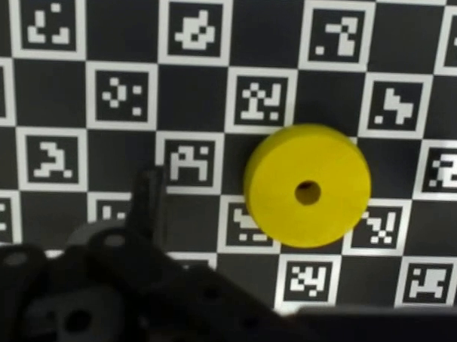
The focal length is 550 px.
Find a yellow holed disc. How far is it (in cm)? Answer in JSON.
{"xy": [308, 166], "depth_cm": 15.6}
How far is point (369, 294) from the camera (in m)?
0.182
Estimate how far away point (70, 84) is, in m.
0.156
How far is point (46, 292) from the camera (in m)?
0.107
